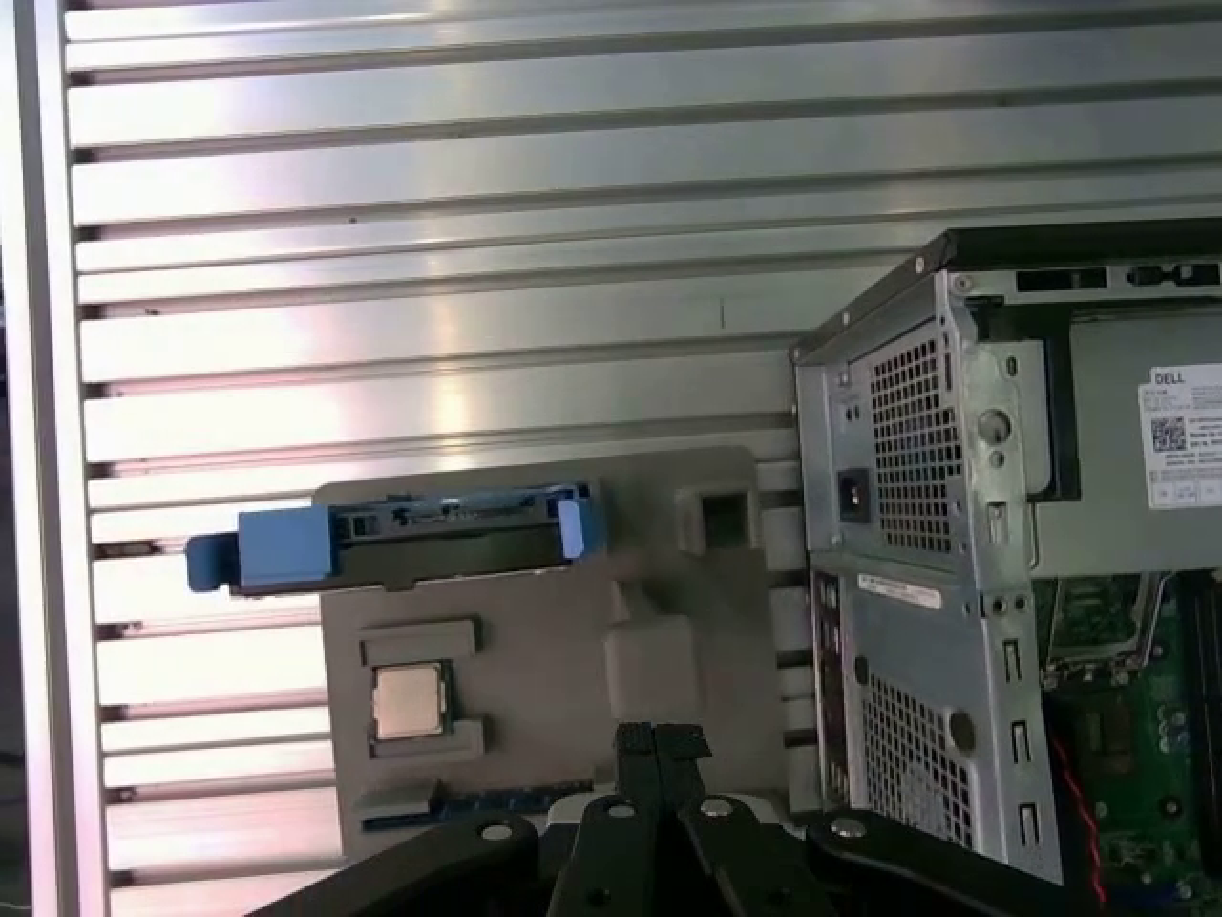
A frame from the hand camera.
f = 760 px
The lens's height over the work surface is 38.0 cm.
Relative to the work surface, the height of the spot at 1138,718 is 1.9 cm.
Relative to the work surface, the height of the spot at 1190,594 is 2.4 cm.
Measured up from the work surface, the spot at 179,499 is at 0.0 cm.
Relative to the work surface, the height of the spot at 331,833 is 0.0 cm.
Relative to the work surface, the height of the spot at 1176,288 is 16.9 cm.
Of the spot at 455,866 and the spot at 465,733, the spot at 455,866 is higher.
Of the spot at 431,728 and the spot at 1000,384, the spot at 1000,384 is higher.
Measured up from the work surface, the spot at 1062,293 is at 16.9 cm.
